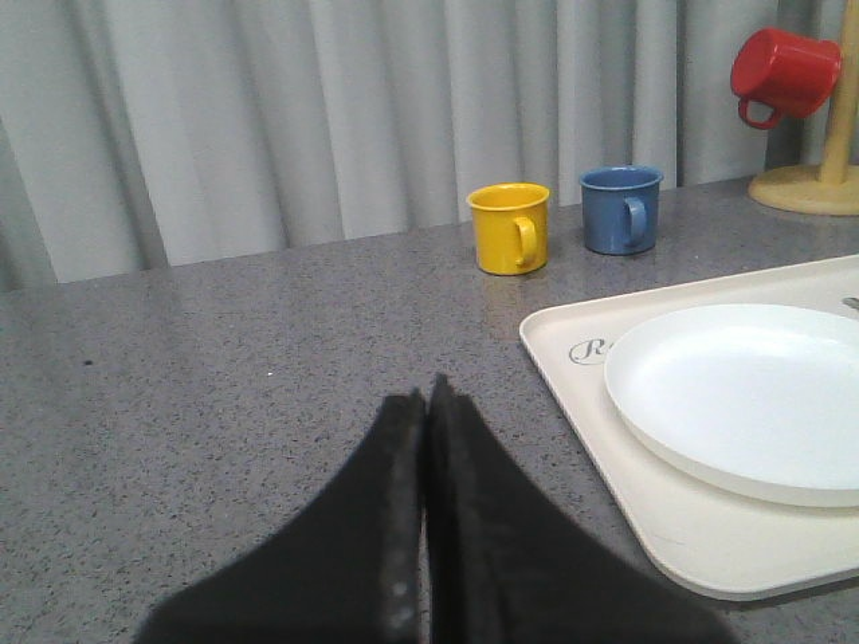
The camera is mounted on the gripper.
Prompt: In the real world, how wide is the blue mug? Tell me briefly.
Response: Around 2.7 in, I'd say.

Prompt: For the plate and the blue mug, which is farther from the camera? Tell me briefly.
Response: the blue mug

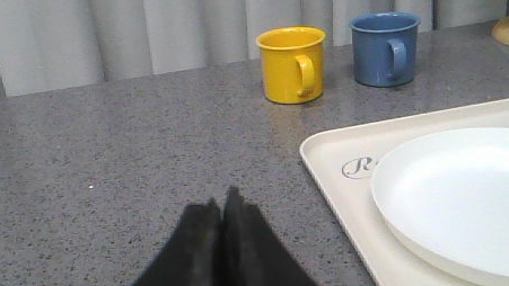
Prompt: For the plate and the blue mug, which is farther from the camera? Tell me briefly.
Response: the blue mug

